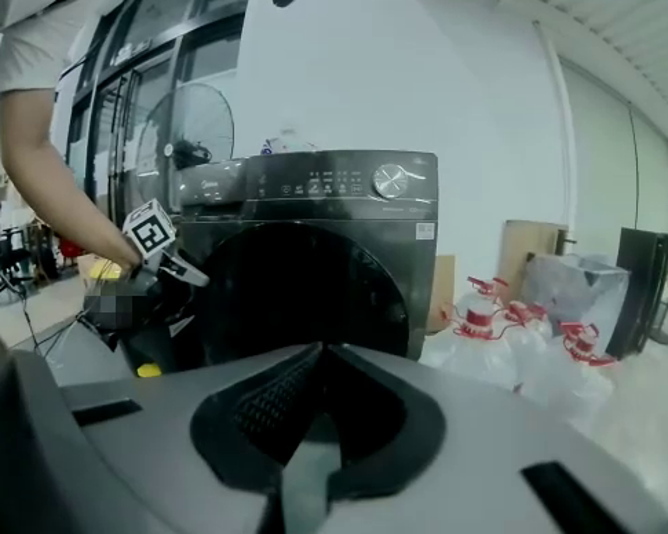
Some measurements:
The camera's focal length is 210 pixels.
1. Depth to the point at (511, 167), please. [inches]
The depth is 39.8 in.
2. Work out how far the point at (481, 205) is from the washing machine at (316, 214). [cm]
Around 121.9 cm.
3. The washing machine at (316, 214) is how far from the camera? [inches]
Depth: 15.1 in.
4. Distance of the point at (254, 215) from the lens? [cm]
40.0 cm, roughly.
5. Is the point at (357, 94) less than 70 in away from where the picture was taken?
Yep.
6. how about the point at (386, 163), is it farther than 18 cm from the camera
Yep.
